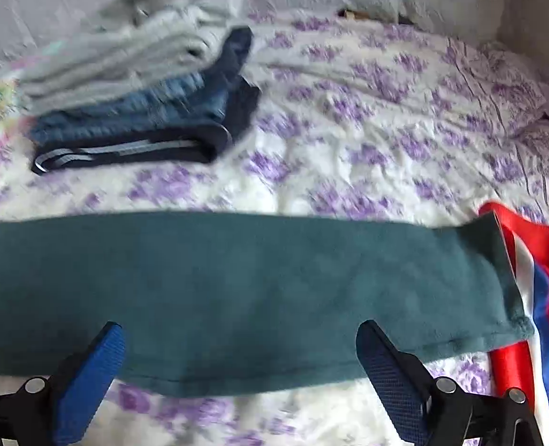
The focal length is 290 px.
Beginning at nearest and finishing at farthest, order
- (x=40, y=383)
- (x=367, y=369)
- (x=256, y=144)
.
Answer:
1. (x=40, y=383)
2. (x=367, y=369)
3. (x=256, y=144)

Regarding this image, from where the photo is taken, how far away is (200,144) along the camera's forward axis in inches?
10.34

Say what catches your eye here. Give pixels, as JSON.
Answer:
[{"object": "cuff", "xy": [506, 285]}]

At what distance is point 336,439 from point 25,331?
0.19 m

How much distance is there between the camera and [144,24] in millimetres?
191

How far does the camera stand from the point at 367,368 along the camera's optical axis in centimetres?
10.0

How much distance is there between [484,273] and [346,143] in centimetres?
18.9

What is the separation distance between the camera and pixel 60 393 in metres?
0.05

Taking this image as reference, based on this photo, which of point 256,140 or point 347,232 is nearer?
point 347,232

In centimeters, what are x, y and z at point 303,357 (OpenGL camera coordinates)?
(1.6, -6.8, -13.7)

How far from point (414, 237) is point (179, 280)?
0.17 meters

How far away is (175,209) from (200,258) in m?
0.05

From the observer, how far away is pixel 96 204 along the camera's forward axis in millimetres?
217

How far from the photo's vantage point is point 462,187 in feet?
0.85

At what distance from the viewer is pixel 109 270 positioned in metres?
0.17

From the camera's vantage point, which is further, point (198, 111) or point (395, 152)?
point (395, 152)

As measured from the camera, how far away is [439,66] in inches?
16.16

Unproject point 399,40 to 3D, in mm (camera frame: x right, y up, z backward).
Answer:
(231, 327, -416)
